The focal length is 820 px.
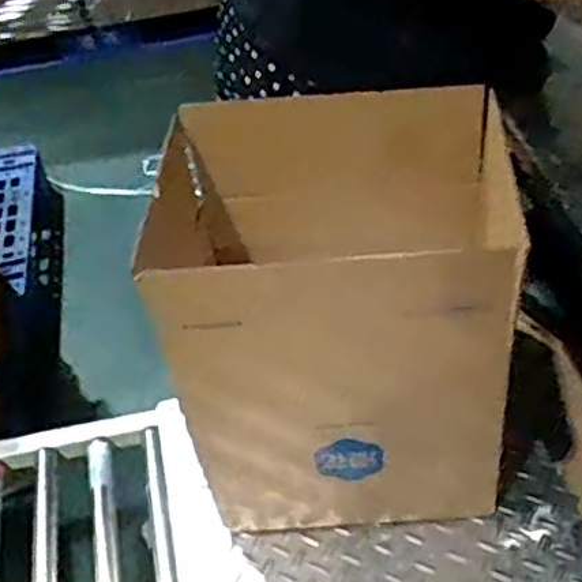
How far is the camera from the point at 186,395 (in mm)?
851

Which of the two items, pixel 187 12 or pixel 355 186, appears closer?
pixel 355 186

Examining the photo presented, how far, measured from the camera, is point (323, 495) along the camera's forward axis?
3.169 ft

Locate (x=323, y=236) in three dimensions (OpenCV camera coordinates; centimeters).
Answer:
(4.2, -7.0, 104.5)

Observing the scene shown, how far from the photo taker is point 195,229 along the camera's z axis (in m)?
0.998

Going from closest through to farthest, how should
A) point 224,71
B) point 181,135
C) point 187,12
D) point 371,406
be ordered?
point 371,406 < point 181,135 < point 224,71 < point 187,12

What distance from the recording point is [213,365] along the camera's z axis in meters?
0.807

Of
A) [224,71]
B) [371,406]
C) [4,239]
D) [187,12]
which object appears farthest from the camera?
[187,12]

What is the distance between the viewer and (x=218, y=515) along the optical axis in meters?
1.021

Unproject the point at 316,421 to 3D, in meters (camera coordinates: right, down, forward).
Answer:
(0.027, 0.137, 0.859)

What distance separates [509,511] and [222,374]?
0.427 m

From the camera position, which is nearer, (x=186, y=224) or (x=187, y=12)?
(x=186, y=224)

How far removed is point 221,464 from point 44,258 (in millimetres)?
1291

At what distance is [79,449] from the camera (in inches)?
46.90

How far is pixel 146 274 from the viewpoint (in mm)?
731

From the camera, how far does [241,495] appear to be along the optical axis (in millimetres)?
976

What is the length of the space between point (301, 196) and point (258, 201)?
5.5 cm

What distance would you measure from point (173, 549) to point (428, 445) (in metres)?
0.347

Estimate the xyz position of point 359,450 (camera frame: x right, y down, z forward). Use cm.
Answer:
(7.5, 17.5, 89.4)

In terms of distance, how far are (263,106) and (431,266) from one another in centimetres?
32.6

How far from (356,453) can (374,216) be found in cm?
29.2

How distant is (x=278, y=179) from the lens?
994mm

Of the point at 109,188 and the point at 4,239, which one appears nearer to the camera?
the point at 4,239
